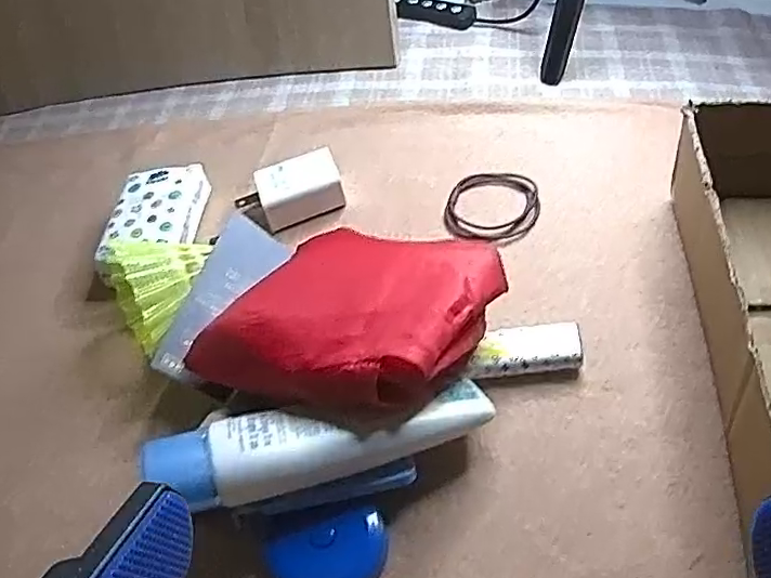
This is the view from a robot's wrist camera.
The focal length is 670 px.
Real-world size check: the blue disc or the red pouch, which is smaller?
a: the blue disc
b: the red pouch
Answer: a
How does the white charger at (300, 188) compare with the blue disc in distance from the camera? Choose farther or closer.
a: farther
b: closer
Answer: a
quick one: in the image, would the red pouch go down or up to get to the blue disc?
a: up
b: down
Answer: b
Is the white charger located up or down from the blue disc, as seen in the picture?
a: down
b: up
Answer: b
